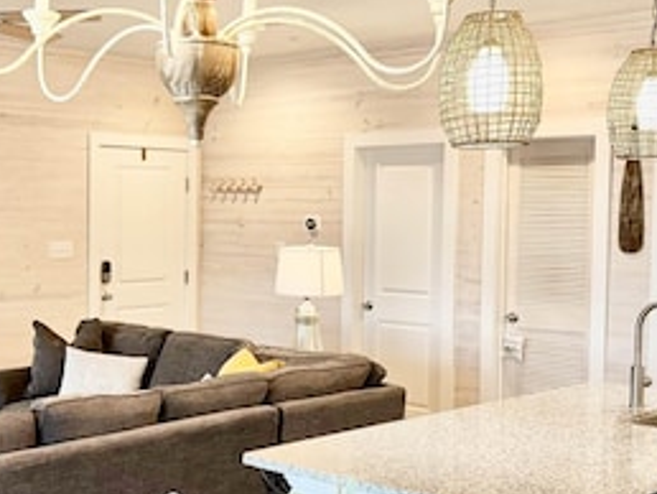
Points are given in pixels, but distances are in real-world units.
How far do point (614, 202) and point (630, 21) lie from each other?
3.18 ft

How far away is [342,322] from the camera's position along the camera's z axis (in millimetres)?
7543

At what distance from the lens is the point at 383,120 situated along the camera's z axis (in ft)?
24.0

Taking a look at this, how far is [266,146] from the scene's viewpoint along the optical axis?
313 inches

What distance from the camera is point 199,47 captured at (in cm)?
155

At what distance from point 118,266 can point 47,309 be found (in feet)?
2.23

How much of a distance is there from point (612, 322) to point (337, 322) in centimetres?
195

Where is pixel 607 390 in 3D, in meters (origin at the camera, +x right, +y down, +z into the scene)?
(1.03, 0.55, 4.37)

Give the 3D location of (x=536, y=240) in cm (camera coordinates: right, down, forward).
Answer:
(119, -3, 672)

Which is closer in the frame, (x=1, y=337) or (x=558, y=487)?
(x=558, y=487)

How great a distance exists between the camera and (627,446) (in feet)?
11.1

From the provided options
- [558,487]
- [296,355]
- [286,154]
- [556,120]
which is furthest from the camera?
[286,154]

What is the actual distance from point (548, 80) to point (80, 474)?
12.8 ft

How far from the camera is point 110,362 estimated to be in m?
5.51

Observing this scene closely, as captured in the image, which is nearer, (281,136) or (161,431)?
(161,431)

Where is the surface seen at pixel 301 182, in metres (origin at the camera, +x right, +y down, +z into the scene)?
(-0.20, -0.45, 7.75)

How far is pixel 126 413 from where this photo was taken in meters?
4.00

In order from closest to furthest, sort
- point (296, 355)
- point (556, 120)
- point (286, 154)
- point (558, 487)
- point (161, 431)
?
point (558, 487) → point (161, 431) → point (296, 355) → point (556, 120) → point (286, 154)

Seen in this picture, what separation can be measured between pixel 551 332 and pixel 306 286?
144cm

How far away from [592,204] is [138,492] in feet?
11.3

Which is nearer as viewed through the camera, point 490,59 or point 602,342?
point 490,59

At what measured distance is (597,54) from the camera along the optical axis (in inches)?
250

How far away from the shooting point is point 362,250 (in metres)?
7.47
